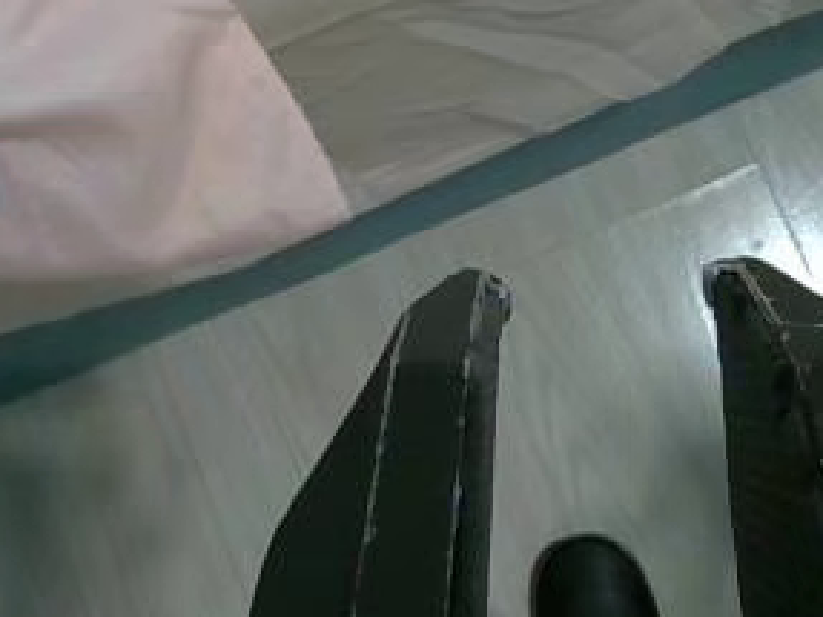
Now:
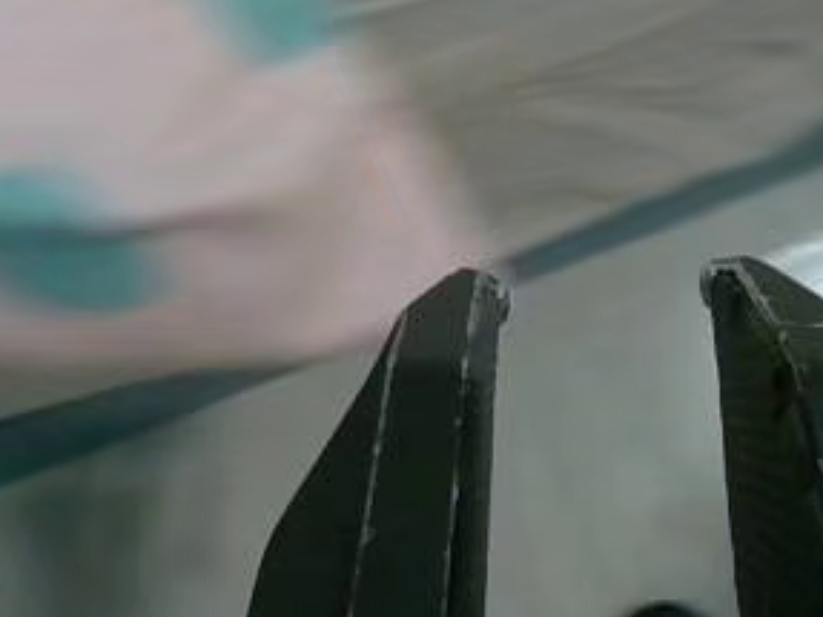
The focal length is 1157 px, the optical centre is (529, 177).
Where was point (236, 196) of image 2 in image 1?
[66, 103]
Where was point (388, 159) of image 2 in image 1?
[229, 65]
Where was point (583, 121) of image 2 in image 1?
[473, 46]
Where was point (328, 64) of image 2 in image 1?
out of view
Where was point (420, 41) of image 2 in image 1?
out of view
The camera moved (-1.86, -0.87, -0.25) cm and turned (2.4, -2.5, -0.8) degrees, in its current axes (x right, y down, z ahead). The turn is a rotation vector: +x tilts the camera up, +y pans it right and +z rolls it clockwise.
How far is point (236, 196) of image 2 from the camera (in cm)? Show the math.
Match in image 1: (66, 103)
Lens distortion: small
Without the rotation = (66, 103) rotated by (-2.4, 2.5, 0.8) degrees = (125, 146)
Parallax in x = 125 - 236 = -111 px
Pixels from centre = 125 - 529 = -404 px
Depth = (focal length * move right - pixels from centre * move ahead) / parallax = (1157 * (-1.86) - (-404) * (-0.25)) / (-111) = (-2152.02 - 101) / (-111) = -2253.02 / (-111) = 20.3 cm
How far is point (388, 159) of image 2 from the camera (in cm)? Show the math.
Match in image 1: (229, 65)
Lens distortion: small
Without the rotation = (229, 65) rotated by (-2.4, 2.5, 0.8) degrees = (284, 111)
Parallax in x = 284 - 388 = -104 px
Pixels from centre = 284 - 529 = -245 px
Depth = (focal length * move right - pixels from centre * move ahead) / parallax = (1157 * (-1.86) - (-245) * (-0.25)) / (-104) = (-2152.02 - 61.25) / (-104) = -2213.27 / (-104) = 21.3 cm
